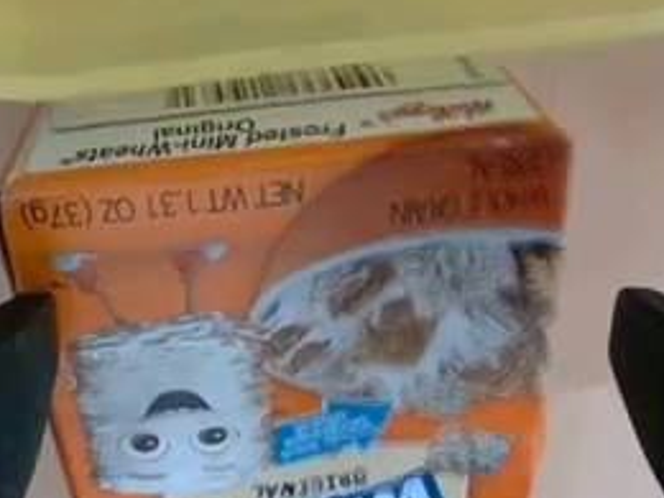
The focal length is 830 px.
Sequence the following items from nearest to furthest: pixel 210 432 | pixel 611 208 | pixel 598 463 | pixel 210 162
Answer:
pixel 210 162
pixel 210 432
pixel 611 208
pixel 598 463

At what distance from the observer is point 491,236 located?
112 millimetres

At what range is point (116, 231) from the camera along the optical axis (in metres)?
0.104

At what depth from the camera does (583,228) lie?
16.9 cm

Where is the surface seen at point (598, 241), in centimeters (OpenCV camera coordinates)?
(5.3, -0.2, 17.1)

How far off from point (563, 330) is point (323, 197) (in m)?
0.093

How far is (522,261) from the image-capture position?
0.378ft

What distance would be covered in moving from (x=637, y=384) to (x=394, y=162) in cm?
4.1

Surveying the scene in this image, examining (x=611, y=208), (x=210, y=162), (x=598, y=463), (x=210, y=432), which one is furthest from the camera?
(x=598, y=463)

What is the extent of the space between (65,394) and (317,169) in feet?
0.159

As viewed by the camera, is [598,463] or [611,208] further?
[598,463]

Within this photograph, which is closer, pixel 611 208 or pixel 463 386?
pixel 463 386

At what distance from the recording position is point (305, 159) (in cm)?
10.4

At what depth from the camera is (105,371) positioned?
115 mm

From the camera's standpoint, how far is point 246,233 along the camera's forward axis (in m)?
0.107

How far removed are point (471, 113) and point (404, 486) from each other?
63mm

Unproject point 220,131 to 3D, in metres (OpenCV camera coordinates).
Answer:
(-0.015, -0.015, 0.107)

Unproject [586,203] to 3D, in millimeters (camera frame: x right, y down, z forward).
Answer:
(49, -9, 166)

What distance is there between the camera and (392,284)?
114 mm

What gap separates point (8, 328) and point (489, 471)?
8.2cm

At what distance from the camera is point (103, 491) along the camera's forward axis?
0.418ft

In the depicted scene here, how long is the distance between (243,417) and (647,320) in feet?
0.187
